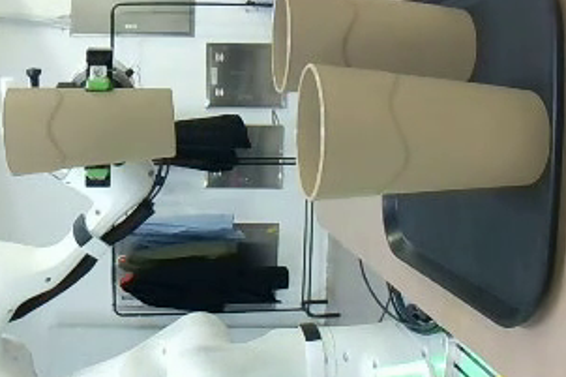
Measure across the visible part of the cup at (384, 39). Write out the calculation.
Actual span ≈ 16.7 cm
Edge pixels: (272, 39), (475, 39)
Span in pixels = 475 - 272 = 203 px
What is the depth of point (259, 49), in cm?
418.2
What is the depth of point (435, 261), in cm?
60.4
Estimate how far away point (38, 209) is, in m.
4.24
